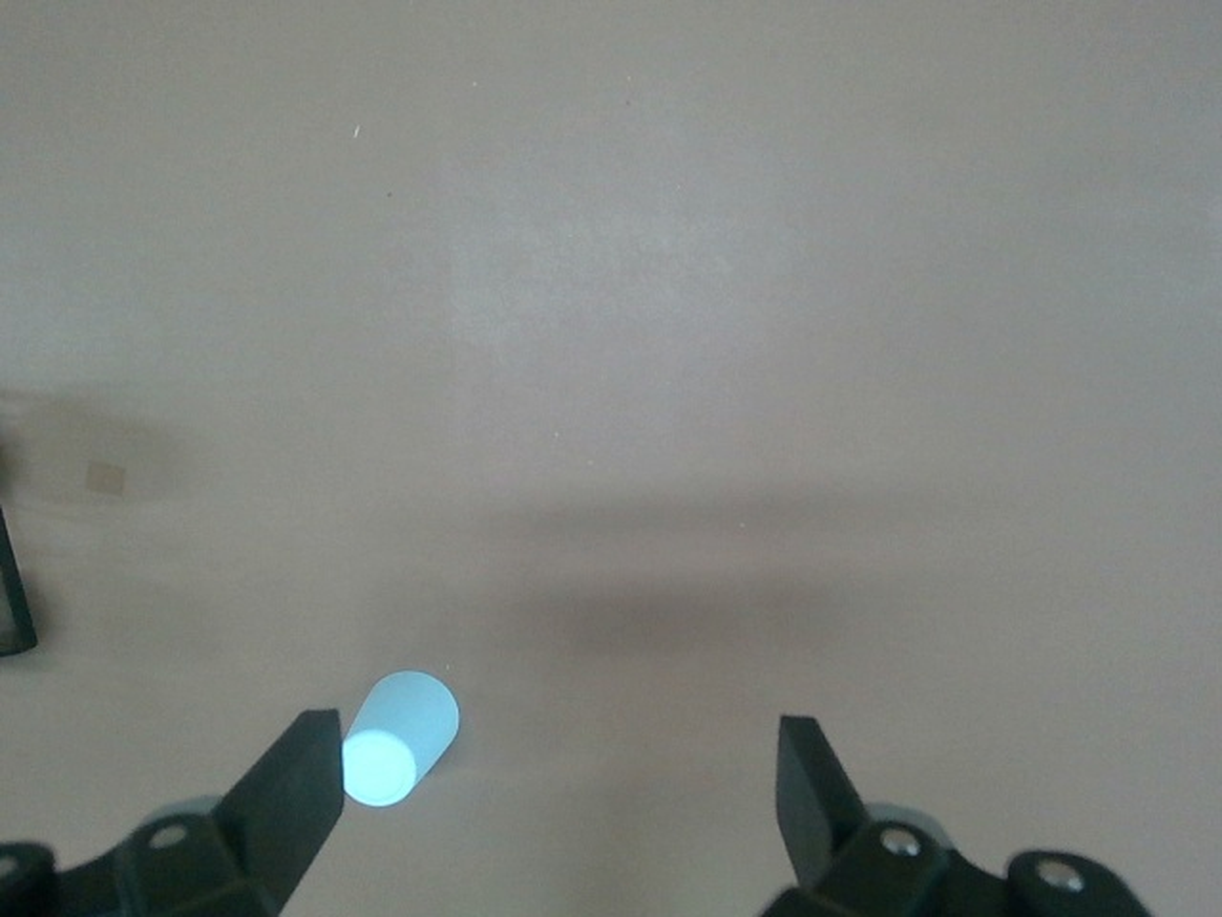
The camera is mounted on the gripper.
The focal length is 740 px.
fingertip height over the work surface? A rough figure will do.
40 centimetres
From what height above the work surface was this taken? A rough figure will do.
55 centimetres
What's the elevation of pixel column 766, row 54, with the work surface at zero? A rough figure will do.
0 centimetres
